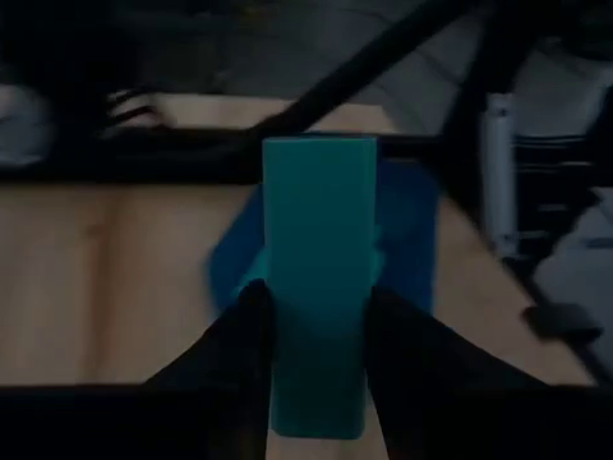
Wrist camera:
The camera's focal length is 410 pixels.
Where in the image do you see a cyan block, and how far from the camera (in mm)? (318, 281), 96 millimeters
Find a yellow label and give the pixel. can't see any yellow label
